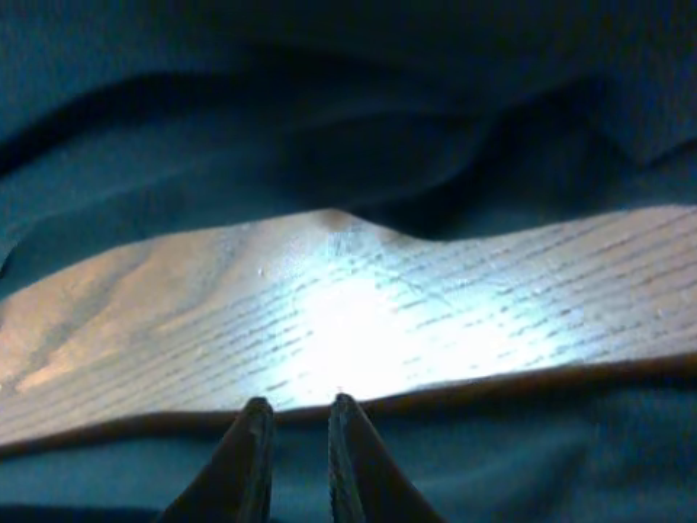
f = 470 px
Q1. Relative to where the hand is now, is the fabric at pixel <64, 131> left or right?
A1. left

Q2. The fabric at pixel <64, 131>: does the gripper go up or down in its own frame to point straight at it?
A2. up

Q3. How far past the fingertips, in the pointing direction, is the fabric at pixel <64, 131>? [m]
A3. 0.060

